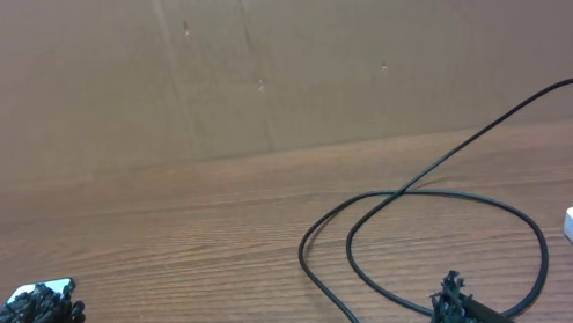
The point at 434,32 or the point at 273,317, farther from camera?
the point at 434,32
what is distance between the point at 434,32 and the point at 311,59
around 174 mm
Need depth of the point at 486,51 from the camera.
around 548 mm
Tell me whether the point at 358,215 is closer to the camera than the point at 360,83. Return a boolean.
true
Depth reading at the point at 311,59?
around 586 mm
